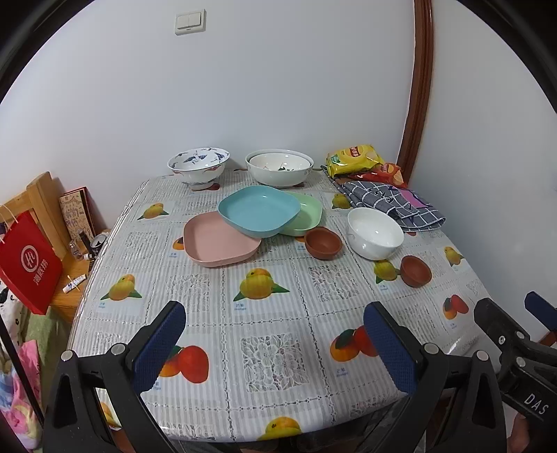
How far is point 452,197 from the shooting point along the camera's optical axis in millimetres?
541

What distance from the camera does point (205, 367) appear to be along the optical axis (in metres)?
0.233

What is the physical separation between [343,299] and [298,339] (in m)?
0.102

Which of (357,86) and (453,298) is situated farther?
(357,86)

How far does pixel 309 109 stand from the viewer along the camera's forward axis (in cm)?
59.6

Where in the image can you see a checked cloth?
(392, 204)

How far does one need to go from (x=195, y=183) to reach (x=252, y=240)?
265mm

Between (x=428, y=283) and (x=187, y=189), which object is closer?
(x=428, y=283)

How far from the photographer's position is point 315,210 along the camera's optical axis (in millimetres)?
493

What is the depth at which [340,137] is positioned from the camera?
0.672m

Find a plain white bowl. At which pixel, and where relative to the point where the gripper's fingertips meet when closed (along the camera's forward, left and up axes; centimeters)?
(375,232), offset (29.3, -21.4, 5.5)

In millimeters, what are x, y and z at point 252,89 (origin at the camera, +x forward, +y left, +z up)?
(529, 69, 464)

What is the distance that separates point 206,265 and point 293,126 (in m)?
0.533

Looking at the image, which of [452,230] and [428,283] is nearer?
[428,283]

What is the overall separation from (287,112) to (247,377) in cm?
69.3

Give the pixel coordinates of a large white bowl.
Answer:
[279,167]

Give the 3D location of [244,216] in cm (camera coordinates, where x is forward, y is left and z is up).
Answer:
(42.2, 6.0, 5.2)

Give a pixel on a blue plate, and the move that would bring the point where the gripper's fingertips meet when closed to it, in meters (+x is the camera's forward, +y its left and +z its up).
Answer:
[259, 211], offset (0.305, 0.031, 0.099)

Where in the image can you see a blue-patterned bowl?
(198, 168)

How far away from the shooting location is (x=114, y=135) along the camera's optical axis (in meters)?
0.503

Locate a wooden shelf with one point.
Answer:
(38, 195)

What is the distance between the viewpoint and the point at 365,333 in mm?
281

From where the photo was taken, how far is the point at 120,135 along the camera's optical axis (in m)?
0.511
